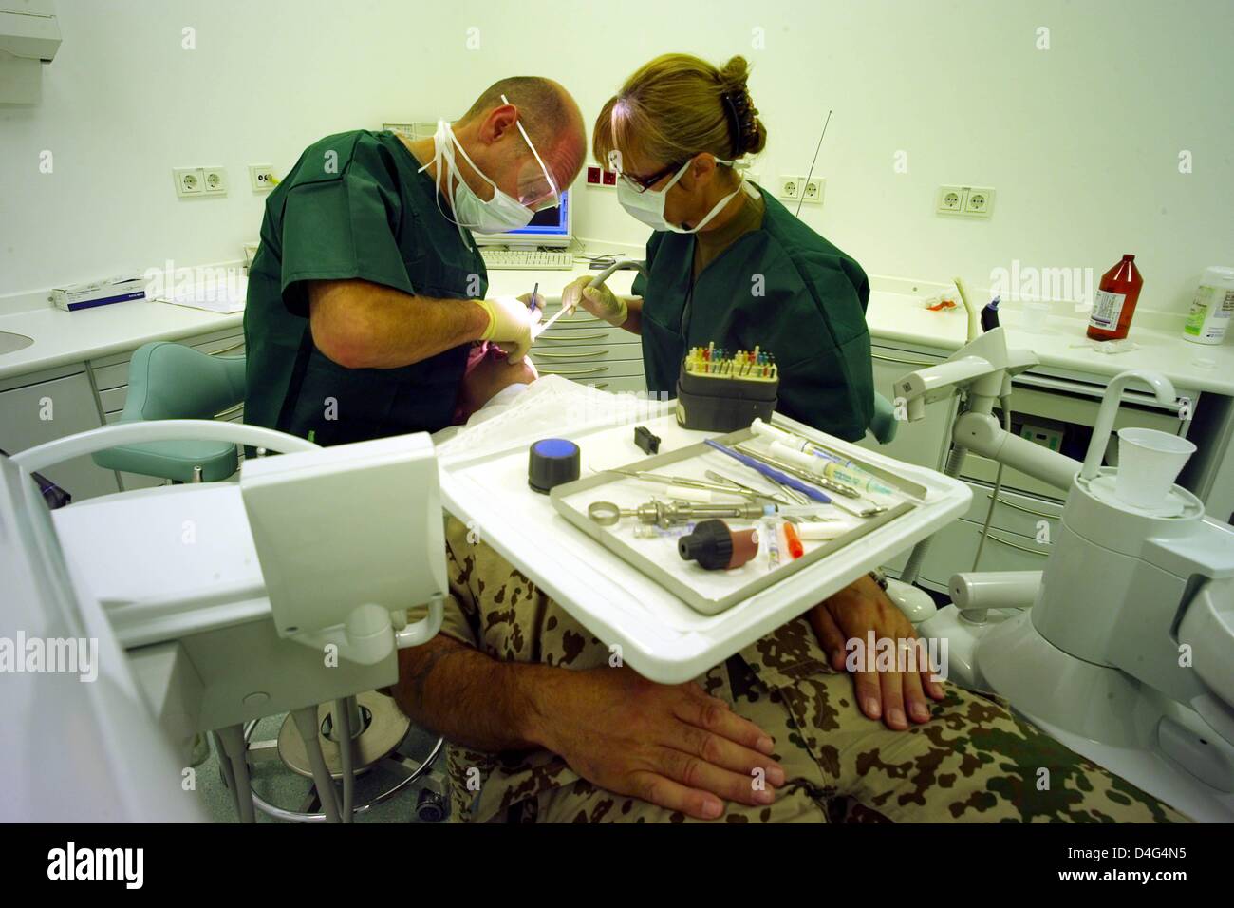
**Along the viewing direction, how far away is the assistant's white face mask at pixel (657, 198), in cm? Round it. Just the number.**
98

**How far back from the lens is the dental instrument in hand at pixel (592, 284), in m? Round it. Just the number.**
1.11

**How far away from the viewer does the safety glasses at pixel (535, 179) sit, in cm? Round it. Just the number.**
102

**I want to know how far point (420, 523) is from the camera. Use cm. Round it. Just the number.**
45

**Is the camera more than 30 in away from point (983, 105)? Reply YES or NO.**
YES

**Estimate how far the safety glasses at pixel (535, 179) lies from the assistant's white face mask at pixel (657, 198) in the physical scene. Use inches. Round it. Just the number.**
6

